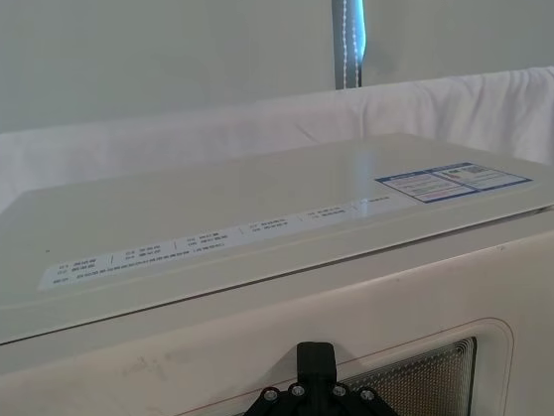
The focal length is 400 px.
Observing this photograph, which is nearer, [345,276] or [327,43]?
[345,276]

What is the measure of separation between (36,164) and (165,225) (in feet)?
0.94

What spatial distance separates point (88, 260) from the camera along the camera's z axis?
0.22 m

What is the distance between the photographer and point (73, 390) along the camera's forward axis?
159mm

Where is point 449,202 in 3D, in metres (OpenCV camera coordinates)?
(0.112, -0.004, 0.252)

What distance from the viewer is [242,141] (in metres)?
0.51

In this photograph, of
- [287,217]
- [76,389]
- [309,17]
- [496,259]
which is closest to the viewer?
[76,389]

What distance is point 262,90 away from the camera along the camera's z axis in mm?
742

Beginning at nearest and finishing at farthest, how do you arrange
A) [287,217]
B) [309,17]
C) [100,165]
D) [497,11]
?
[287,217] → [100,165] → [309,17] → [497,11]

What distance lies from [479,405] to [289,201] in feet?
0.57

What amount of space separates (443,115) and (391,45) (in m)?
0.28

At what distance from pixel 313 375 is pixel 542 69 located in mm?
704

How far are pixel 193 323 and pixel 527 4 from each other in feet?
3.27

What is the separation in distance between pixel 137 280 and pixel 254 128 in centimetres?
34.9

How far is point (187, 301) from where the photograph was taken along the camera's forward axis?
17.7cm

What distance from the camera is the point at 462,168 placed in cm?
32.1

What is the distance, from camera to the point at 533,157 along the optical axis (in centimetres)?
65.9

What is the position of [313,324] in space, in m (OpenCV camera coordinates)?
(0.016, 0.052, 0.174)

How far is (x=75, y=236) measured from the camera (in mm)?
254

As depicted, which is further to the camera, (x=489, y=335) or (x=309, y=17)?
(x=309, y=17)

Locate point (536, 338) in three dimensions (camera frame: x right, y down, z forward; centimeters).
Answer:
(15.2, 7.6, 22.1)

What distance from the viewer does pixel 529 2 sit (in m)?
0.82

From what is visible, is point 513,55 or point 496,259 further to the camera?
point 513,55
